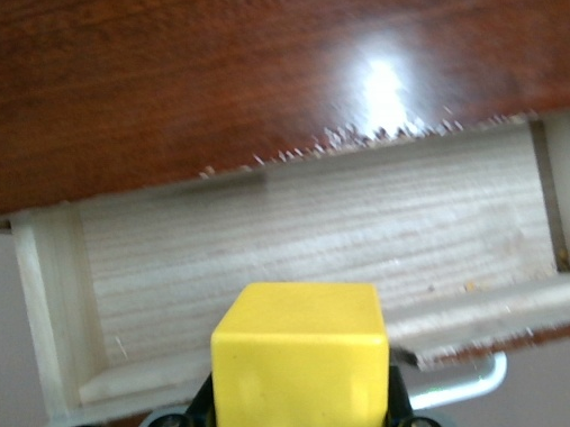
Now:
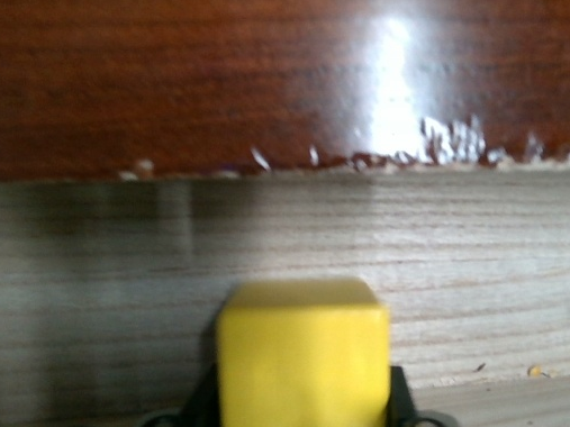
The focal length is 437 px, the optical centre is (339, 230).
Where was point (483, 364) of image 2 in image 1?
[432, 285]
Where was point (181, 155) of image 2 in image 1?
[223, 161]
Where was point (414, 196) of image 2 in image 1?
[363, 183]
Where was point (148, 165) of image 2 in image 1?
[211, 169]
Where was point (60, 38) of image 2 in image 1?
[168, 122]
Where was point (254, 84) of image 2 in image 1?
[250, 127]
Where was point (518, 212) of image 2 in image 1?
[434, 182]
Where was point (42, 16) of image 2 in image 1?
[160, 115]
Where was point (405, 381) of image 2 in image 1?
on the gripper
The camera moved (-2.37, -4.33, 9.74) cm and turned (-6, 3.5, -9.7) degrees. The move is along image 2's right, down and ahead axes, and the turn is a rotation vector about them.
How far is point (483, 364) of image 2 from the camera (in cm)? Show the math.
Same point in image 1: (432, 285)
Lens distortion: small
With the camera's turn undone = (432, 285) rotated by (6, -3.5, 9.7) degrees = (397, 251)
Parallax in y = 251 − 364 = -113 px
Pixels from centre = 251 − 230 = 21 px
Depth = (focal length × move down − pixels from centre × move ahead) ÷ parallax = (437 × (-4.33) − 21 × 9.74) ÷ (-113) = (-1892.21 − 204.54) ÷ (-113) = -2096.75 ÷ (-113) = 18.6 cm
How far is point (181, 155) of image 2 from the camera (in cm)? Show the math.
Same point in image 1: (223, 161)
Lens distortion: small
With the camera's turn undone = (223, 161) rotated by (6, -3.5, 9.7) degrees = (209, 90)
Parallax in y = 90 − 155 = -65 px
Pixels from centre = 90 − 230 = -140 px
Depth = (focal length × move down − pixels from centre × move ahead) ÷ parallax = (437 × (-4.33) − (-140) × 9.74) ÷ (-65) = (-1892.21 − (-1363.6)) ÷ (-65) = -528.61 ÷ (-65) = 8.1 cm
